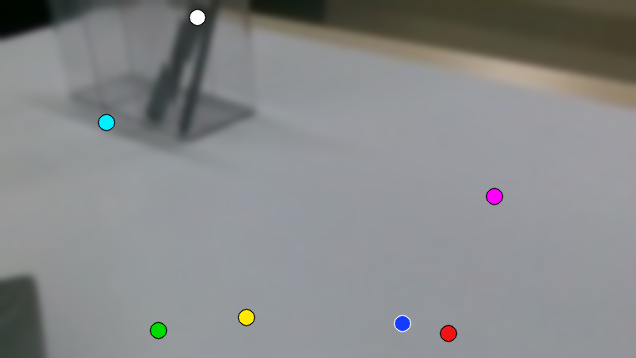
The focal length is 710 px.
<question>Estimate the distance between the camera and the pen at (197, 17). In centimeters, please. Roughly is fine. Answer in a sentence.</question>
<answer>The camera is 40 centimeters from the pen at (197, 17).</answer>
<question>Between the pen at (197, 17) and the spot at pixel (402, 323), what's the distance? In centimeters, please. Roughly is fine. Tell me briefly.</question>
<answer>Close to 22 centimeters.</answer>
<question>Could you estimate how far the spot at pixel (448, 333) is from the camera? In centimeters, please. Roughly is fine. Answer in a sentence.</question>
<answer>I'd say 25 centimeters.</answer>
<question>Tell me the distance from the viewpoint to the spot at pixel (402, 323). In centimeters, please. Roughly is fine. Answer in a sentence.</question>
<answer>Its depth is about 26 centimeters.</answer>
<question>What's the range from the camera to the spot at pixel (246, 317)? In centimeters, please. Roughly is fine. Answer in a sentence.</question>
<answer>It's 26 centimeters away.</answer>
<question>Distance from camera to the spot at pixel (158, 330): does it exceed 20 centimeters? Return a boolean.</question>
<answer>True</answer>
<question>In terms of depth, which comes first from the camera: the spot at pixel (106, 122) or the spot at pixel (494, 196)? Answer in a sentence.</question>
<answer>The spot at pixel (494, 196) sits closer.</answer>
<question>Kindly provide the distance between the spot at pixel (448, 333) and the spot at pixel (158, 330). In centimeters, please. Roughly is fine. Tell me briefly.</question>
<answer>Approximately 11 centimeters.</answer>
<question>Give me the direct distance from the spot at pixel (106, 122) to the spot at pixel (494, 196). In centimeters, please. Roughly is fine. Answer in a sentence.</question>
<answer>The distance is about 24 centimeters.</answer>
